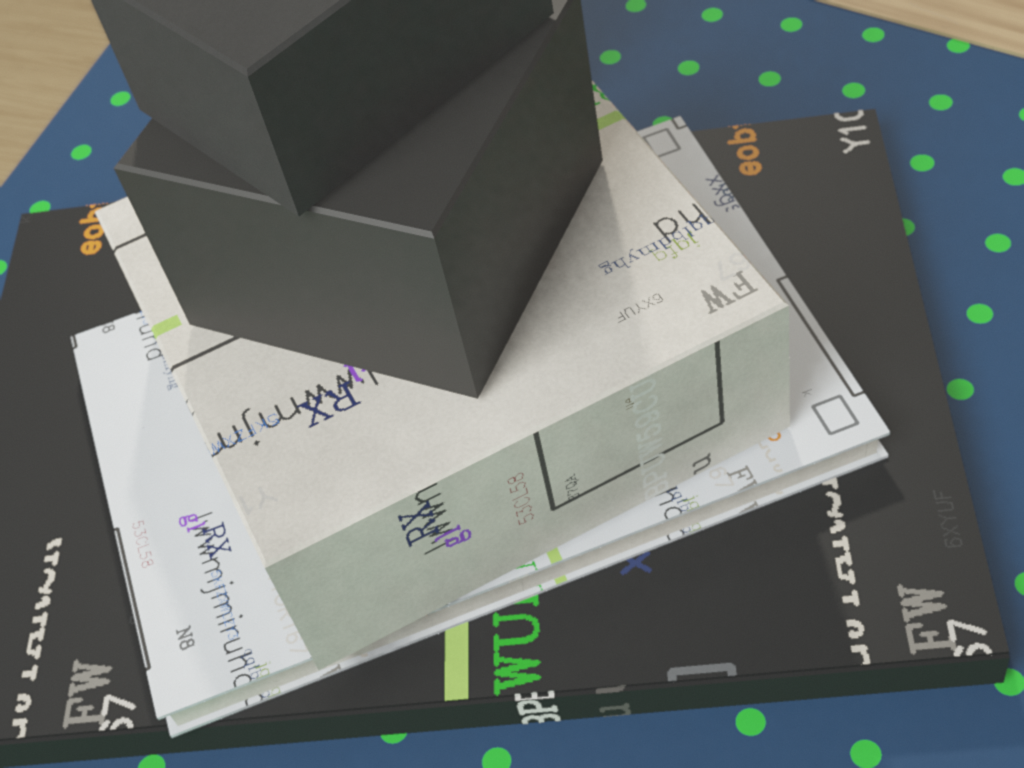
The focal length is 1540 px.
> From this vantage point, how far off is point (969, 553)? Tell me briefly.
Looks like 34 cm.
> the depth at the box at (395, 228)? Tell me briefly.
Approximately 28 cm.
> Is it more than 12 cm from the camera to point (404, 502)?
yes
